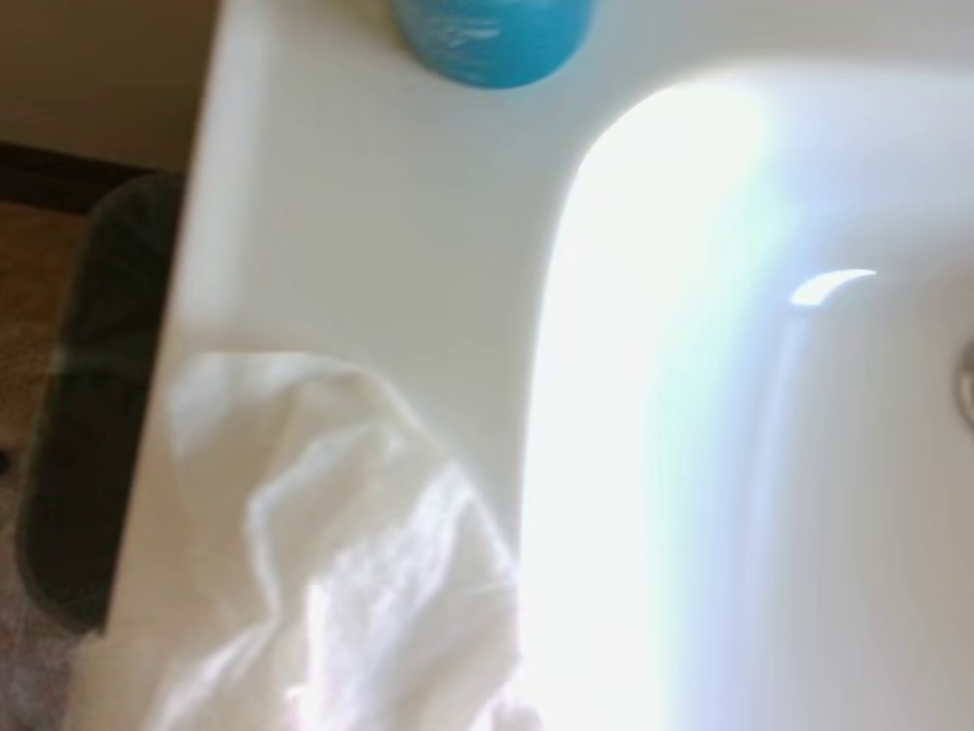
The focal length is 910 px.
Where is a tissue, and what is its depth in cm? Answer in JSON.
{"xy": [327, 564], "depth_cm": 25.2}
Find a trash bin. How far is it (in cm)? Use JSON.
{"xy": [93, 398], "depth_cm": 75.6}
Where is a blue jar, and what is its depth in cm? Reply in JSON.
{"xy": [490, 32], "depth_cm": 26.4}
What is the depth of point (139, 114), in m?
0.957
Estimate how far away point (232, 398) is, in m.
0.268
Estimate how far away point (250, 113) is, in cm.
29.1
